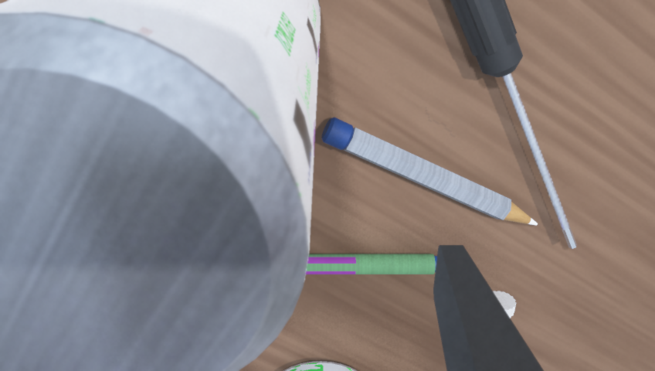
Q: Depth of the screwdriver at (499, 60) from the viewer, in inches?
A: 6.8 inches
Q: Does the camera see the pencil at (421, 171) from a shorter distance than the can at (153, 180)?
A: no
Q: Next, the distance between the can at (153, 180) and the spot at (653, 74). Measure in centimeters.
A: 18.8 centimeters
